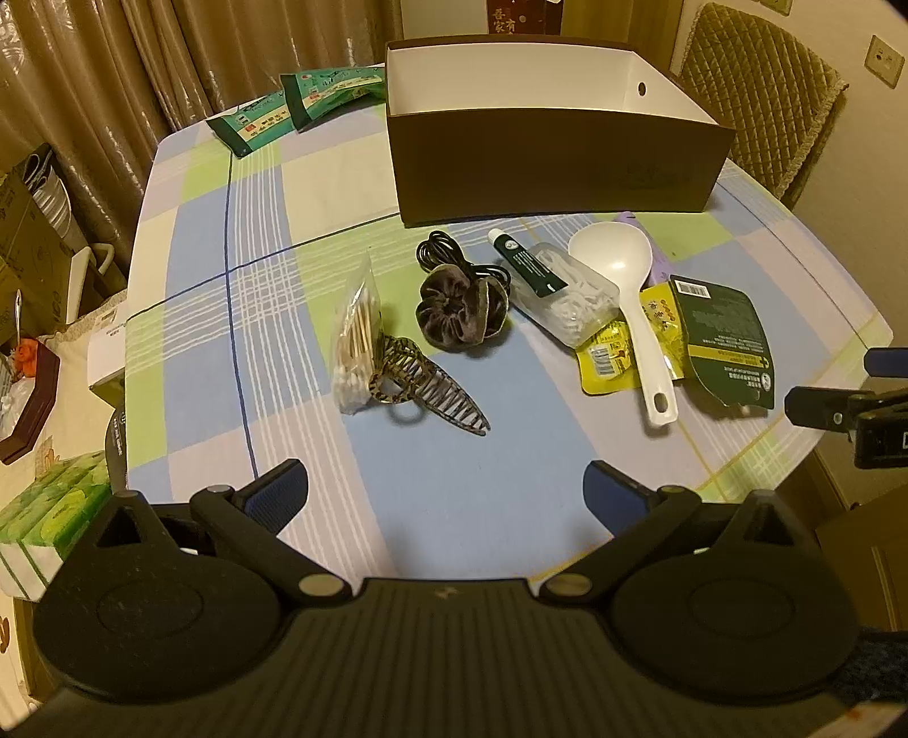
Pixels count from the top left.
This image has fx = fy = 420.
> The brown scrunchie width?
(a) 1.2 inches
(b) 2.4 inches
(b)
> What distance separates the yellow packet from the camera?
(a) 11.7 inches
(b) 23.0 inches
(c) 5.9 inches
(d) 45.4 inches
(a)
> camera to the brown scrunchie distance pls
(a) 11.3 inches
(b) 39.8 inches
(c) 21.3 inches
(a)
